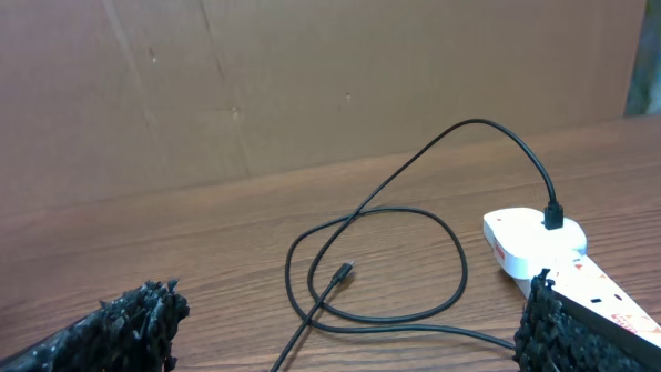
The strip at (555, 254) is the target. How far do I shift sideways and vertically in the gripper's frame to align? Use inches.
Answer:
right: 6.4, down: 4.3
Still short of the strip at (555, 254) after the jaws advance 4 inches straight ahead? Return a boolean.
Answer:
true
